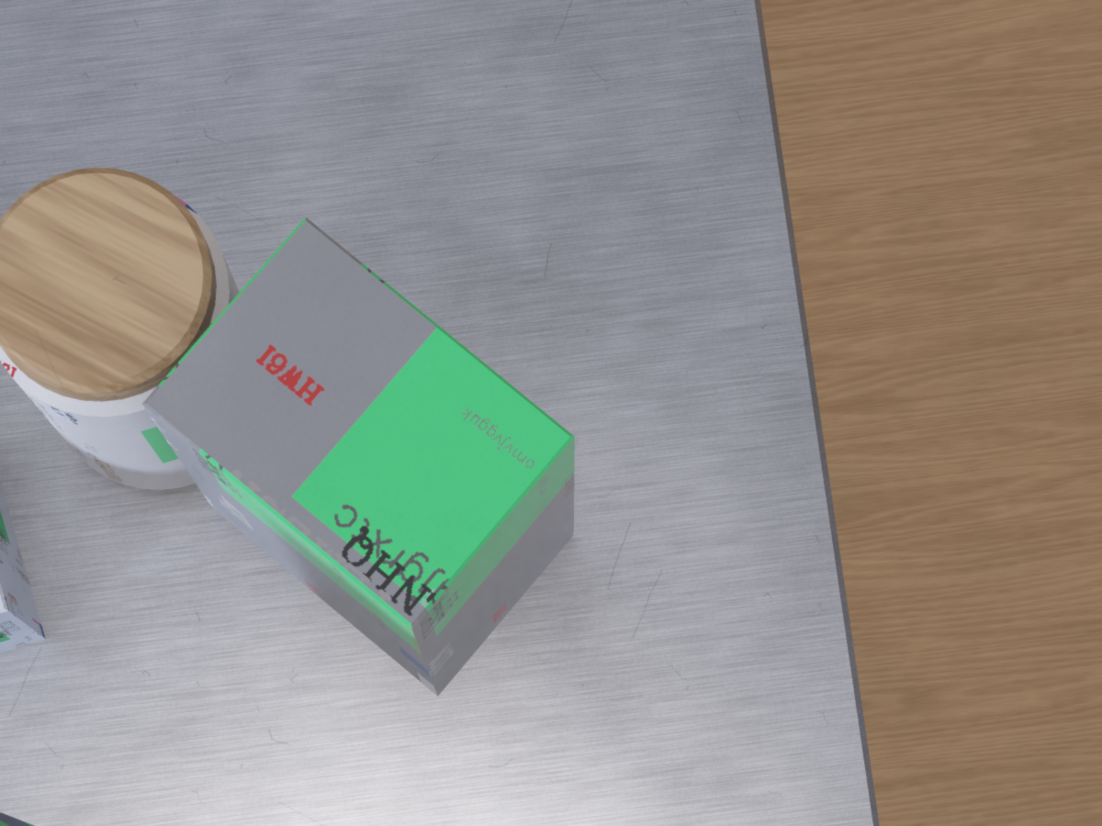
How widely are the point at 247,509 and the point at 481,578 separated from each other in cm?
6.5

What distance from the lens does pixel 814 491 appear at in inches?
36.76

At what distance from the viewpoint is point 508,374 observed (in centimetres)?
94.1

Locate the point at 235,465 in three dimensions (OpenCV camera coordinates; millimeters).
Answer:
(-77, 13, 775)

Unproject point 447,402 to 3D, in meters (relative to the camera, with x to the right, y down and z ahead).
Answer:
(-0.025, -0.003, 0.778)

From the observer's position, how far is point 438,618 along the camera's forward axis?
2.615 ft

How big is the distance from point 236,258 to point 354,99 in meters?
0.06

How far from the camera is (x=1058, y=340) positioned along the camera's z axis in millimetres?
1618

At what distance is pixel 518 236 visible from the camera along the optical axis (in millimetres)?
949

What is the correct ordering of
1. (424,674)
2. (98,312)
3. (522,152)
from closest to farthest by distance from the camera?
(98,312) → (424,674) → (522,152)

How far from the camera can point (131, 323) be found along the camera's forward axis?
80.3 cm

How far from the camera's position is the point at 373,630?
0.88 m

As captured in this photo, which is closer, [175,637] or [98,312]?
[98,312]

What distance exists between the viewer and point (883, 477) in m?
1.60

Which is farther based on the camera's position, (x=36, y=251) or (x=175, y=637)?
(x=175, y=637)

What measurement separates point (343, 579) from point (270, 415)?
4.7cm

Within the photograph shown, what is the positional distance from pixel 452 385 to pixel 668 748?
18.4 cm

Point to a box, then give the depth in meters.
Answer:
(371,454), 0.776 meters
